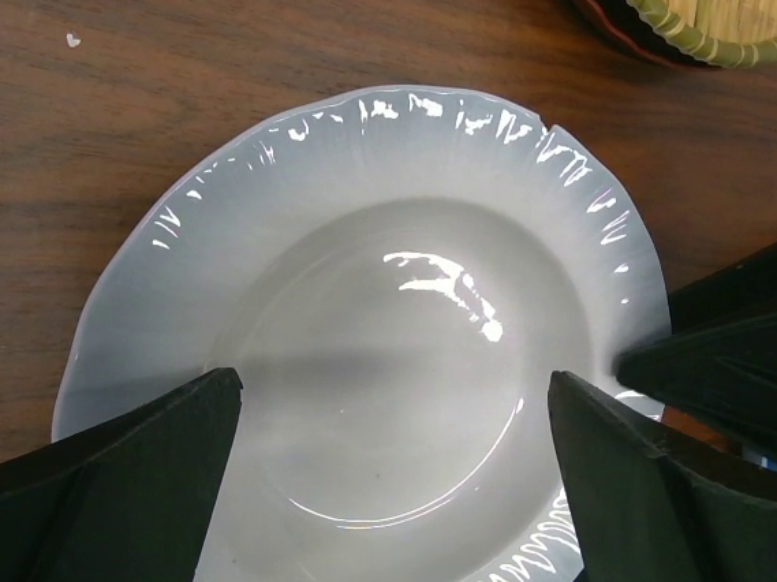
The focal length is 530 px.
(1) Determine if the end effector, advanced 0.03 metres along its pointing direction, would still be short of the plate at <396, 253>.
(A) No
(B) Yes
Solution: B
